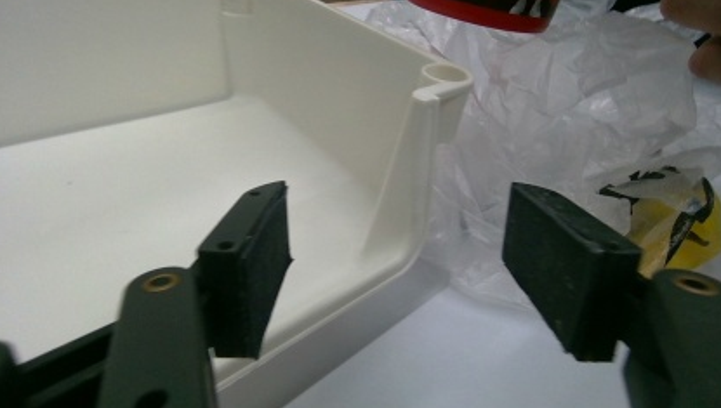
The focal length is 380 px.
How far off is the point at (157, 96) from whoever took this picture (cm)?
Around 23.7cm.
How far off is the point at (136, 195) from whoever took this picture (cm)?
Around 18.6cm.
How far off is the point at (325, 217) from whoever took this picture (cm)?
Around 18.7cm.
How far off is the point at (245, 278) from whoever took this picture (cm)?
Around 6.7cm.
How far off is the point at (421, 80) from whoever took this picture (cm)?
Around 13.6cm.
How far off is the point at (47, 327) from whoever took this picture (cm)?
Around 13.3cm.
